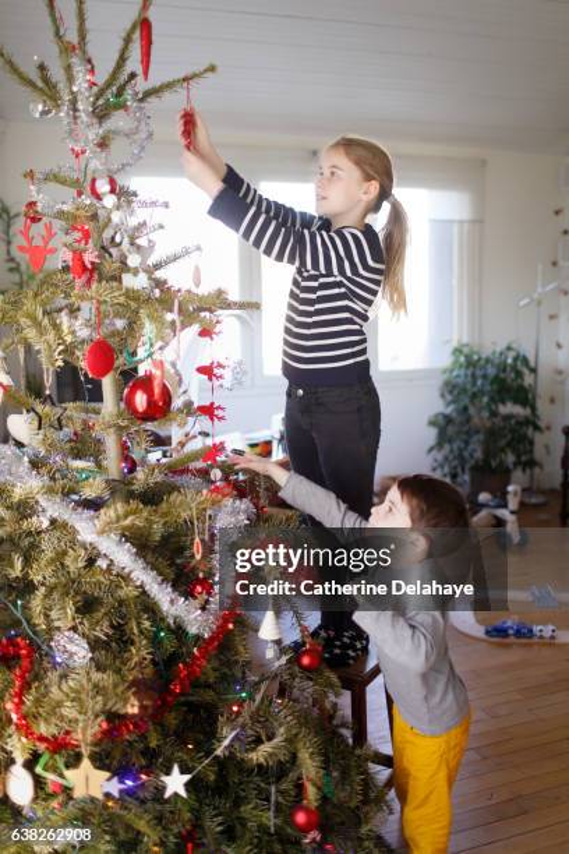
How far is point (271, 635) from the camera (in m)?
1.242
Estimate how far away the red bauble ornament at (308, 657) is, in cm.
128.5
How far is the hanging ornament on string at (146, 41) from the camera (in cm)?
109.4
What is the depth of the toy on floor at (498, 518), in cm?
379.3
